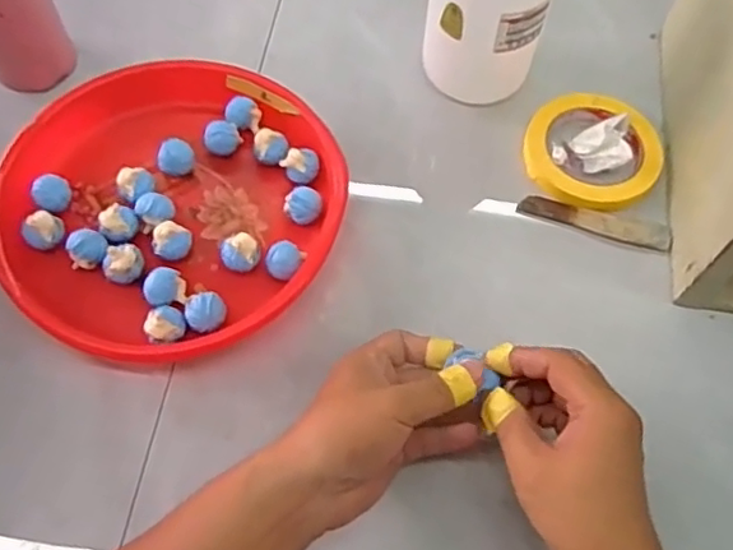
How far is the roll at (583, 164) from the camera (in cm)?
58.3
